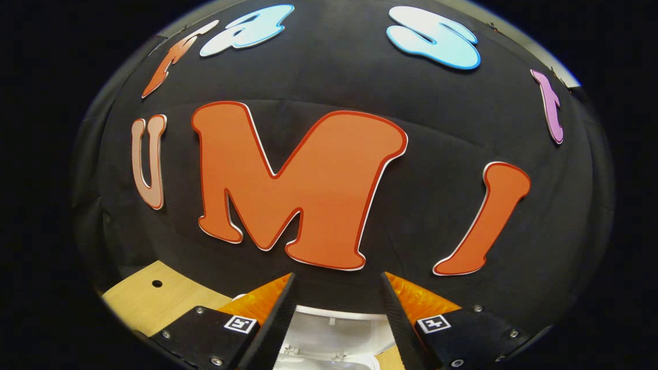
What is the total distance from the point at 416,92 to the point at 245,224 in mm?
379

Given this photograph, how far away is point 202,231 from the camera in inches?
13.43

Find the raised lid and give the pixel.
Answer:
(337, 331)

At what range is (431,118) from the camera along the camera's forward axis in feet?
0.743

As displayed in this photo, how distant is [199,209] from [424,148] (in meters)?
0.440

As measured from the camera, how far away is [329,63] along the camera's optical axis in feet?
0.738

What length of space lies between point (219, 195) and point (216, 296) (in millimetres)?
511

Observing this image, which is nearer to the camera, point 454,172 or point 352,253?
point 454,172

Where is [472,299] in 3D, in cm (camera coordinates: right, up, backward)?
(41.6, -37.2, -31.0)

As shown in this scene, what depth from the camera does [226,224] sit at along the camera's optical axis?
317mm

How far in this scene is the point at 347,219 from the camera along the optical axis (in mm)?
279

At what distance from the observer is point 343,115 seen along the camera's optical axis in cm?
23.9

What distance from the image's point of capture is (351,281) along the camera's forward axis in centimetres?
32.3

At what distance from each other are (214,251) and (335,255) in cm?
29.6

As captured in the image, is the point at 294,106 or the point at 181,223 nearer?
the point at 294,106

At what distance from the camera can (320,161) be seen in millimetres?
259

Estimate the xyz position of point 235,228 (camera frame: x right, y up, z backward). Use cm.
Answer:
(-18.2, -9.3, -31.7)
